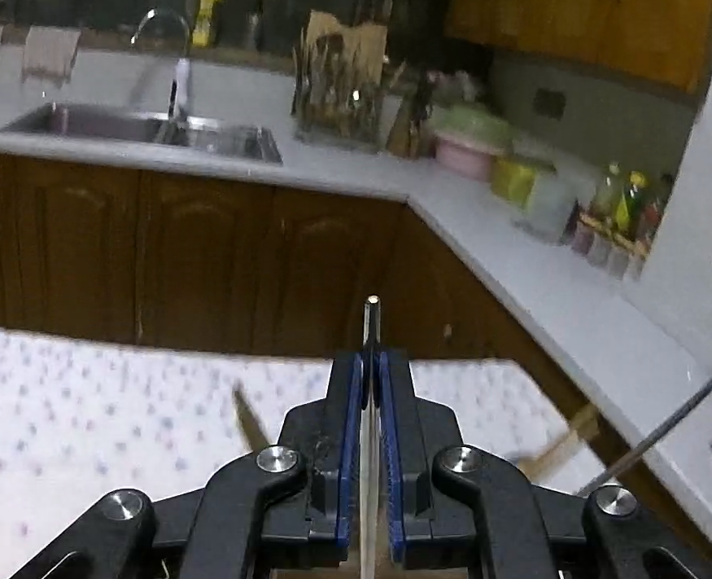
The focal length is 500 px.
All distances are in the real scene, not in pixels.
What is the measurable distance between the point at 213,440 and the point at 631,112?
4.444ft

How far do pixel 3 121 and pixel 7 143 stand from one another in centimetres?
20.5

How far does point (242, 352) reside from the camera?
58.21 inches

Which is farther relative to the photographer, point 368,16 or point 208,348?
point 368,16

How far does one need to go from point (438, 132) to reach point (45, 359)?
1470 mm

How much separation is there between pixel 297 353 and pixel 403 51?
1.204m

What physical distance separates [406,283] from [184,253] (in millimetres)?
593

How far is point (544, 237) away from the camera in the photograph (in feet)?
3.959

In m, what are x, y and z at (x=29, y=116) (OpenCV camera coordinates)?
(-0.989, -0.489, 1.213)

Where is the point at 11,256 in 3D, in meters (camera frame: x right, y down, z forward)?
(-0.943, -0.065, 1.142)

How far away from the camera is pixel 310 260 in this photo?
1.377 meters

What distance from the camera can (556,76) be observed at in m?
1.533

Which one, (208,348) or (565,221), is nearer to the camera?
(565,221)

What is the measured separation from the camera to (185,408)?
20.65 inches

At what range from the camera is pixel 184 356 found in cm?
60.2

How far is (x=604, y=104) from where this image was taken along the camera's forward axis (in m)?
1.317

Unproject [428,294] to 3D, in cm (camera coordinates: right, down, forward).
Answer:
(17.3, 1.3, 120.0)

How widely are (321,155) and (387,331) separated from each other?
0.564m

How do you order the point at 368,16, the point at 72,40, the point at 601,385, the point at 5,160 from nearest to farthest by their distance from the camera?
the point at 601,385 < the point at 5,160 < the point at 72,40 < the point at 368,16

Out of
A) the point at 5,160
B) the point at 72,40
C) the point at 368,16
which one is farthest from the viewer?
the point at 368,16

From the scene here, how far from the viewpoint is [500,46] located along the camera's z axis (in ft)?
4.493

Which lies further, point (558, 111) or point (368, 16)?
point (368, 16)

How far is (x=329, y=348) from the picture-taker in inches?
61.06
